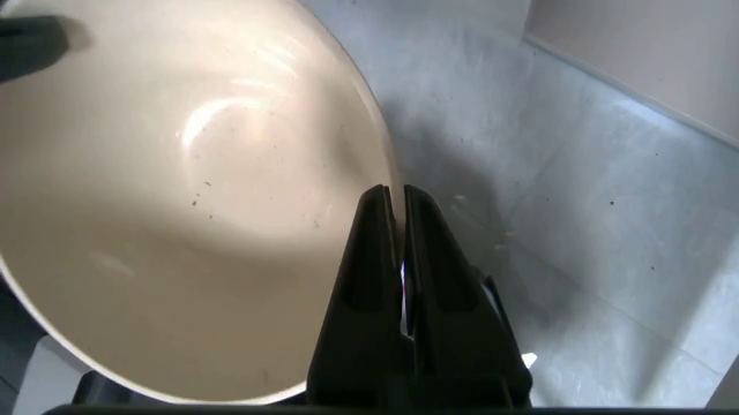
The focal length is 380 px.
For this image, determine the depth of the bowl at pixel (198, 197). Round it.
about 19 centimeters

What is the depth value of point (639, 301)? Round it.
about 56 centimeters

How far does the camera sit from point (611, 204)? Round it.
about 57 centimeters

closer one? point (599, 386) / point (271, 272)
point (271, 272)

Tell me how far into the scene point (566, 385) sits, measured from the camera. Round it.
about 61 centimeters

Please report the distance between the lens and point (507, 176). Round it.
about 61 centimeters

